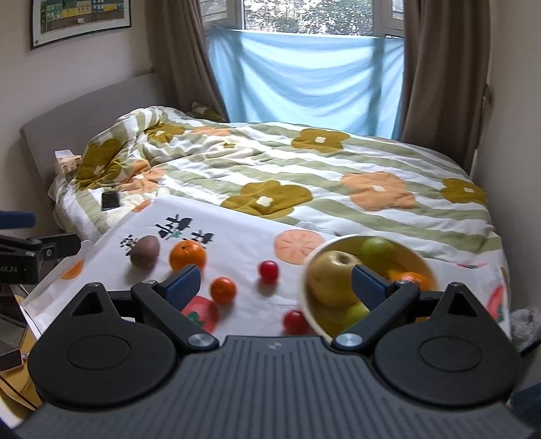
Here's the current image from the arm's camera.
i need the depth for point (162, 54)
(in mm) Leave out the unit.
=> 1478
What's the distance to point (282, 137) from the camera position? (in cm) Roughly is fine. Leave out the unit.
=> 127
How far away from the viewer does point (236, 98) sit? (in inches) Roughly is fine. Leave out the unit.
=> 67
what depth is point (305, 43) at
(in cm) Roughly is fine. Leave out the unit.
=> 132
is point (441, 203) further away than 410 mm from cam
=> Yes.
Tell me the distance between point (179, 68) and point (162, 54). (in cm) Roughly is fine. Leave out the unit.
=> 18
